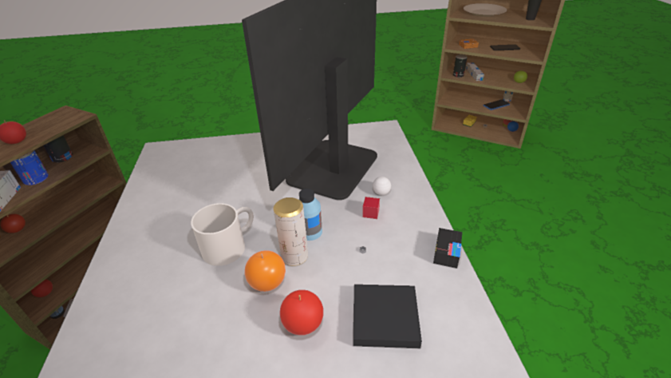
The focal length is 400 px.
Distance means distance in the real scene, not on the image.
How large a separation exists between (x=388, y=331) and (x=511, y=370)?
0.623ft

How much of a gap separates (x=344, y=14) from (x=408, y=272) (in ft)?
1.79

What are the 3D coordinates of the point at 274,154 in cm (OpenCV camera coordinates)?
(-11.4, -6.4, 74.5)

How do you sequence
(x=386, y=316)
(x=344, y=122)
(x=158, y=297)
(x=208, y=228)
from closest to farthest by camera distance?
(x=386, y=316)
(x=158, y=297)
(x=208, y=228)
(x=344, y=122)

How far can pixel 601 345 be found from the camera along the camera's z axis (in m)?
1.46

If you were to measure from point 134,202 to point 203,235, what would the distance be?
31.7 centimetres

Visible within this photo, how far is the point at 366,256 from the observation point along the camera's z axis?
0.79 metres

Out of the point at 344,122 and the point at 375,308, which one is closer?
the point at 375,308

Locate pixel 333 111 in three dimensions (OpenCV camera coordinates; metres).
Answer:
(-0.005, -0.171, 0.890)

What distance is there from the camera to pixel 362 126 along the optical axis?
1191mm

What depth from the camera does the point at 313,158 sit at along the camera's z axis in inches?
41.29

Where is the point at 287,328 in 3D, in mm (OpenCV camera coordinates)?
(-76, 220, 638)

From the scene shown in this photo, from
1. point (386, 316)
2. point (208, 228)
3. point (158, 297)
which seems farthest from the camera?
point (208, 228)

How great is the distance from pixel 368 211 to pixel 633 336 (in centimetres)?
129.1

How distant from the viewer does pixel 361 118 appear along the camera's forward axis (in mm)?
2826

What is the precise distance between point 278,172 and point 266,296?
231 mm

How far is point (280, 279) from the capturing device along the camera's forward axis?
71.2 cm

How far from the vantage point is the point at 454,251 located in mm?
752

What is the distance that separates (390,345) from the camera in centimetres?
63.7

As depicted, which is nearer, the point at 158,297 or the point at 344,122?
the point at 158,297

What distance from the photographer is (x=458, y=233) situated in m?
0.79

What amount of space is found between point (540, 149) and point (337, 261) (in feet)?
6.97

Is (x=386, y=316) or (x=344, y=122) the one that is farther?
(x=344, y=122)
